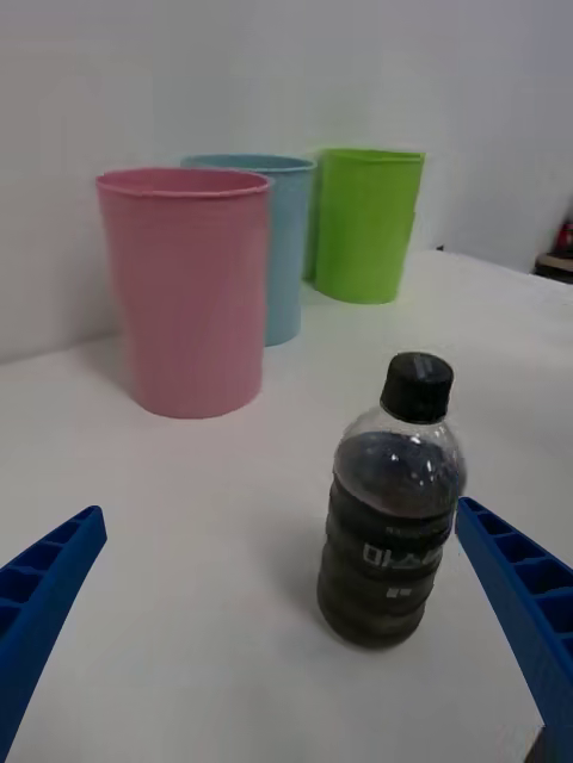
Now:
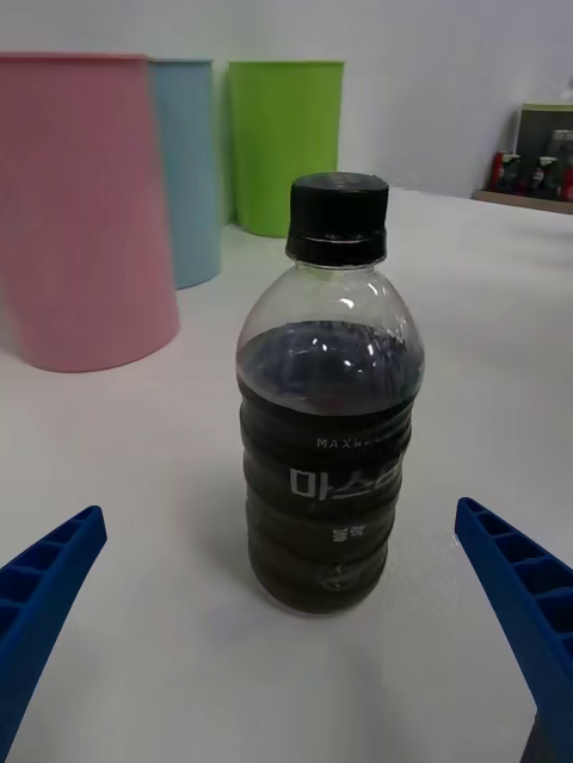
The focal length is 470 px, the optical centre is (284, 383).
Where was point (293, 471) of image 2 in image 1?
[366, 545]
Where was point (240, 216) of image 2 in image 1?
[317, 277]
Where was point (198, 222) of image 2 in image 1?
[286, 294]
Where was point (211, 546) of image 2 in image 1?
[287, 583]
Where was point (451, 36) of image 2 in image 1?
[529, 118]
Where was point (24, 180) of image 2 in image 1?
[169, 276]
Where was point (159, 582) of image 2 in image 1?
[248, 605]
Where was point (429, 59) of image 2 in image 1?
[505, 139]
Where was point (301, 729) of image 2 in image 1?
[349, 730]
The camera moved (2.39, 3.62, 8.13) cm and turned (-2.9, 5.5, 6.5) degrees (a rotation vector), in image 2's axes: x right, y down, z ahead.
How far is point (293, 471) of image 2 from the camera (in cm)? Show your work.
In image 1: (366, 545)
Lens distortion: small
Without the rotation = (366, 545) rotated by (2.9, -5.5, -6.5) degrees = (335, 509)
Shift in x = 335 − 293 = 42 px
Pixels from centre = 335 − 284 = 51 px
Depth = (focal length × move right − pixels from centre × move ahead) ÷ shift = (470 × 2.39 − 51 × 8.13) ÷ 42 = (1123.3 − 414.63) ÷ 42 = 708.67 ÷ 42 = 16.9 cm
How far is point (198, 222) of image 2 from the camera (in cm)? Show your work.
In image 1: (286, 294)
Lens distortion: small
Without the rotation = (286, 294) rotated by (2.9, -5.5, -6.5) degrees = (229, 272)
Shift in y = 272 − 222 = 50 px
Pixels from centre = 272 − 383 = -111 px
Depth = (focal length × move down − pixels from centre × move ahead) ÷ shift = (470 × 3.62 − (-111) × 8.13) ÷ 50 = (1701.4 − (-902.43)) ÷ 50 = 2603.83 ÷ 50 = 52.1 cm
